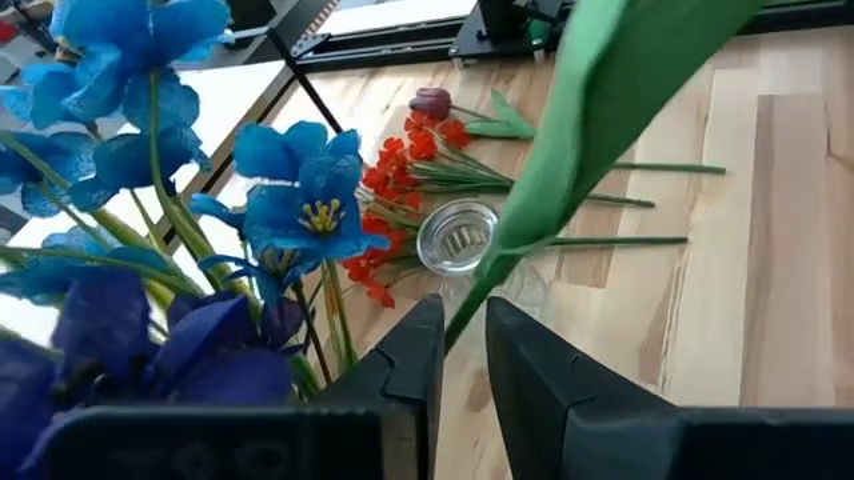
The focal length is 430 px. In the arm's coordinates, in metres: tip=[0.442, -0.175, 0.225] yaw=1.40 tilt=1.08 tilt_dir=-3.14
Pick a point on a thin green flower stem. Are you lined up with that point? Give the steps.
Thin green flower stem: at (633, 166)
Spot straight below the gripper: below the picture
Gap right in the picture ≈ 0.114 m
Gap up in the picture ≈ 0.241 m
Picture right, in the arm's axes = (cos(yaw), sin(yaw)) = (cos(1.40), sin(1.40)) = (0.170, 0.985)
Picture up, in the arm's axes = (-sin(yaw), cos(yaw)) = (-0.985, 0.170)
Move = gap right × picture right + gap up × picture up = 0.114 × (0.170, 0.985) + 0.241 × (-0.985, 0.170) = (-0.218, 0.153) m
Target = tip + move = (0.442, -0.175) + (-0.218, 0.153) = (0.224, -0.022) m
Length of the move = √((-0.218)² + 0.153²) = 0.266 m
Lined up (within 0.02 m)? 0.266 ≥ 0.02, so no
